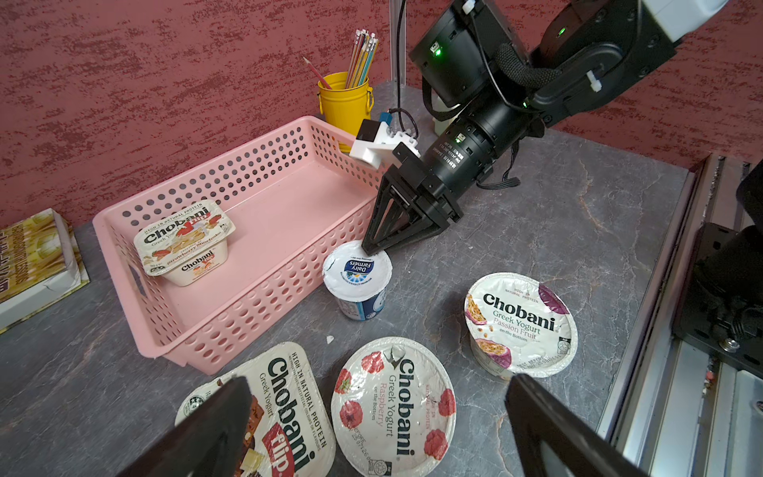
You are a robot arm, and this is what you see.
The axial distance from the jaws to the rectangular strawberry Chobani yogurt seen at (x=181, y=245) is twenty-four centimetres.
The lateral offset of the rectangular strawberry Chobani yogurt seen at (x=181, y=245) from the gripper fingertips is twenty-six centimetres left.
